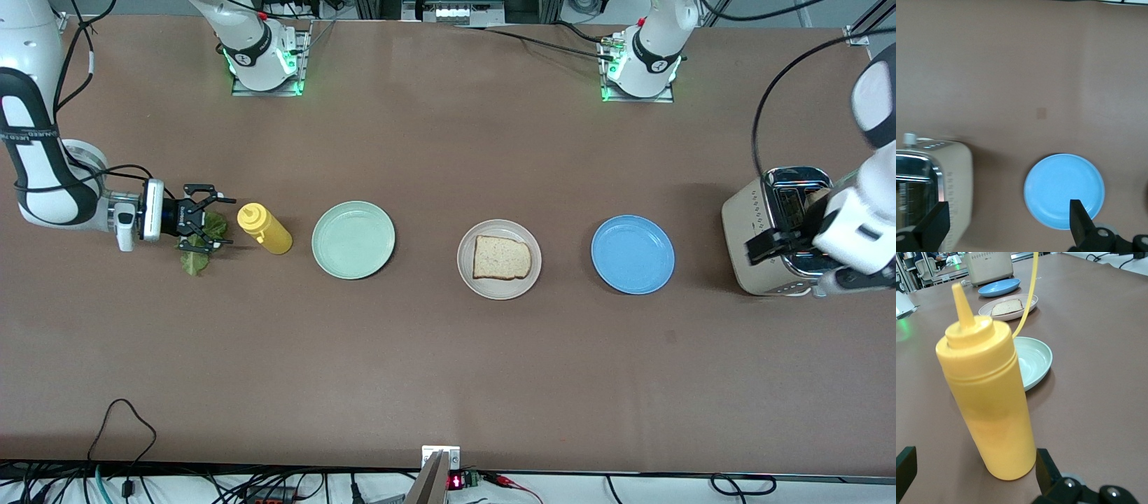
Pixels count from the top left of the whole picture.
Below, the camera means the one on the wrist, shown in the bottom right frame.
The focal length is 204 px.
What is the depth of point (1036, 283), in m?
0.896
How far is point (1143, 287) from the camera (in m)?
0.580
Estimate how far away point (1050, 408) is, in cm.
29.8
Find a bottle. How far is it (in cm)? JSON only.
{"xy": [986, 404], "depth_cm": 15.8}
